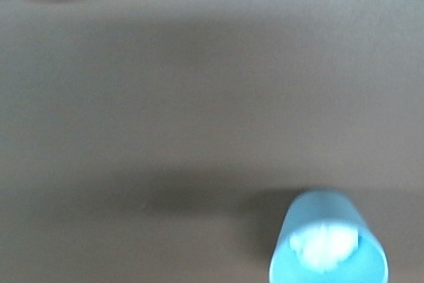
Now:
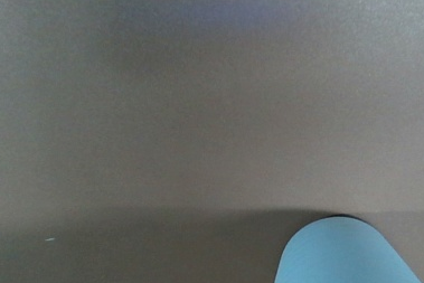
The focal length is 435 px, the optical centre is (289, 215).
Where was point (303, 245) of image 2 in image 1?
[305, 202]
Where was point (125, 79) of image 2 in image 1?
[198, 103]
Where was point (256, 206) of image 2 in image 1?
[275, 181]
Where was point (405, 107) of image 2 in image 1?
[366, 118]
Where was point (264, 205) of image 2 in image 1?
[280, 180]
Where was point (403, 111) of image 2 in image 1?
[365, 120]
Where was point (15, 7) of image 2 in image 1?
[136, 62]
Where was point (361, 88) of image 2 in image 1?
[339, 107]
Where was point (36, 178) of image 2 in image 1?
[137, 164]
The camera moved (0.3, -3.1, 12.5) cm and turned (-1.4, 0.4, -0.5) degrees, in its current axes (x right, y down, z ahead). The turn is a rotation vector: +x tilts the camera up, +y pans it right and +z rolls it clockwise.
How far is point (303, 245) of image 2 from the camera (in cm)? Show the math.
Same point in image 1: (305, 202)
Lens distortion: small
Without the rotation = (305, 202) rotated by (1.4, -0.4, 0.5) degrees = (302, 191)
Parallax in y = 191 - 245 = -54 px
Pixels from centre = 191 - 215 = -24 px
Depth = (focal length · move down - pixels from centre · move ahead) / parallax = (435 · (-3.1) - (-24) · 12.5) / (-54) = (-1348.5 - (-300)) / (-54) = -1048.5 / (-54) = 19.4 cm
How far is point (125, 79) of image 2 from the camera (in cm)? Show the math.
Same point in image 1: (198, 103)
Lens distortion: small
Without the rotation = (198, 103) rotated by (1.4, -0.4, 0.5) degrees = (195, 91)
Parallax in x = 195 - 125 = 70 px
Pixels from centre = 195 - 289 = -94 px
Depth = (focal length · move right - pixels from centre · move ahead) / parallax = (435 · 0.3 - (-94) · 12.5) / 70 = (130.5 - (-1175)) / 70 = 1305.5 / 70 = 18.6 cm
